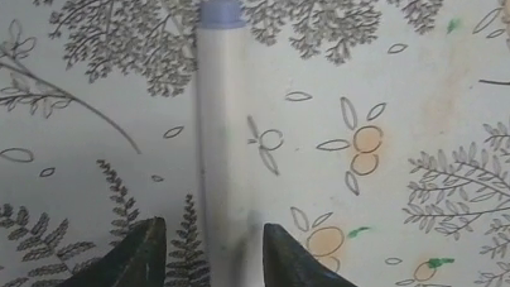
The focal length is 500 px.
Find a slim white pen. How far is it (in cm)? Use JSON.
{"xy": [222, 94], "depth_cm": 14.1}
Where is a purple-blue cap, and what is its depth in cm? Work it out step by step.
Pixel: (220, 14)
Opposite edges: (200, 13), (241, 13)
Span in the image = 241 − 200 = 41 px
Physical span ≈ 1.1 cm
Depth = focal length × physical span / span in the image = 500 × 1.1 / 41 = 13.4 cm
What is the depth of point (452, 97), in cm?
15.5
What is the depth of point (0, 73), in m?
0.128
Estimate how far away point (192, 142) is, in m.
0.144
